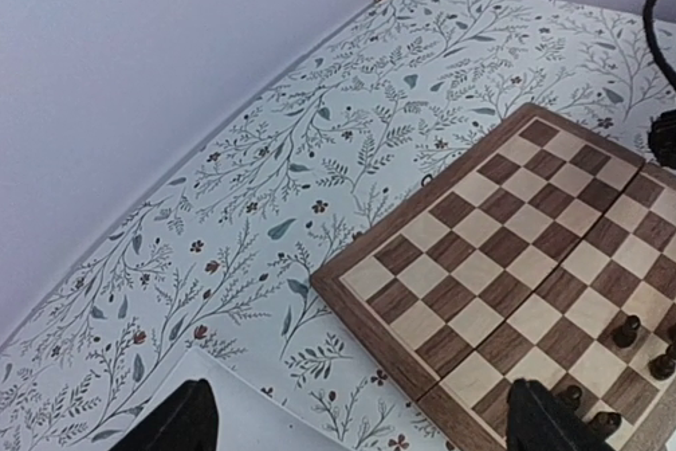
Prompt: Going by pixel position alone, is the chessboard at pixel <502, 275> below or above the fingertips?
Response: above

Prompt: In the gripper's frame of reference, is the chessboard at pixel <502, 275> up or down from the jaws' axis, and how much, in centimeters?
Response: down: 12cm

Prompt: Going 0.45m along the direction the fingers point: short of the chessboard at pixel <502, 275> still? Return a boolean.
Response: false

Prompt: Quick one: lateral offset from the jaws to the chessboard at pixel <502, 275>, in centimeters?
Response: right: 11cm

